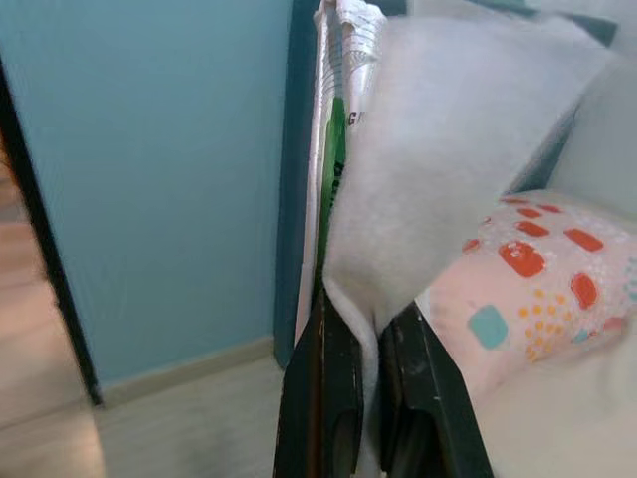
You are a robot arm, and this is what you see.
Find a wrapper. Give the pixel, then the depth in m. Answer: (333,119), 0.119 m
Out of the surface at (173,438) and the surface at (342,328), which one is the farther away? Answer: the surface at (173,438)
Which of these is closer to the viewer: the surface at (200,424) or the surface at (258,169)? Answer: the surface at (258,169)
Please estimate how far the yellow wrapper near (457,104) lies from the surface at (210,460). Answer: no yellow wrapper in this image
